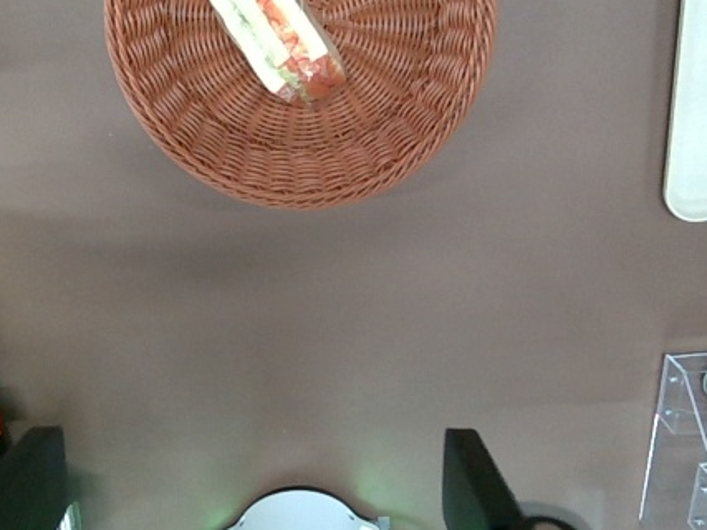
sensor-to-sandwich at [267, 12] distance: 0.422 m.
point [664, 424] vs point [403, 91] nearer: Point [403, 91].
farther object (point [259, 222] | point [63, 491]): Point [259, 222].
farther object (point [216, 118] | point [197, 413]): Point [197, 413].
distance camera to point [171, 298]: 0.619 m.
